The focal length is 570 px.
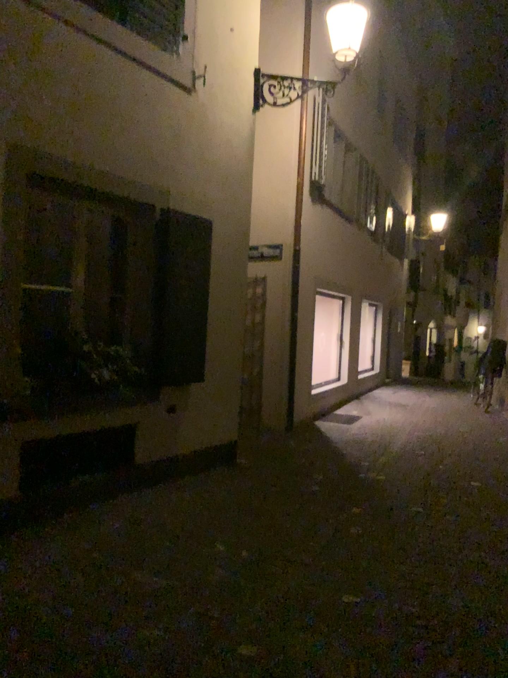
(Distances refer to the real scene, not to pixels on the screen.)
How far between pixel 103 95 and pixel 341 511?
373 centimetres

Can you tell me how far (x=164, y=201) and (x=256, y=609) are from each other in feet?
10.8

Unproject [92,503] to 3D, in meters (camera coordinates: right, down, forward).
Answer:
(-1.22, 1.31, 4.32)

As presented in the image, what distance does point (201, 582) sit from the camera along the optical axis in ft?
10.9

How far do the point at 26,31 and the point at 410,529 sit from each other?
4.37 metres

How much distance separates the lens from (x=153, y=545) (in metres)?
3.72

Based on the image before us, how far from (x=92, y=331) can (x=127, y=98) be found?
1.87 meters

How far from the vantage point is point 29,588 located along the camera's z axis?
10.1 ft

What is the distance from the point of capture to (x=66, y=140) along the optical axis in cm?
403

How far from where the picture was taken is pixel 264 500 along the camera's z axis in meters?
4.73

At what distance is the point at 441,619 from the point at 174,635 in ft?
4.68

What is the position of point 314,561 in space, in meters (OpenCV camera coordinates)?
(0.40, 1.50, 3.71)

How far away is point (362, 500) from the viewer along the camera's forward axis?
4828 millimetres

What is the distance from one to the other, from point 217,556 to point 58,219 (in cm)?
260

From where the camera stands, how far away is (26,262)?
384 centimetres

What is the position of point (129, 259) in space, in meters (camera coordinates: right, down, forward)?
(-1.04, -0.61, 4.79)

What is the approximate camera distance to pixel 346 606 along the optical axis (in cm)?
316

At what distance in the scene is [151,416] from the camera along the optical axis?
4.91m
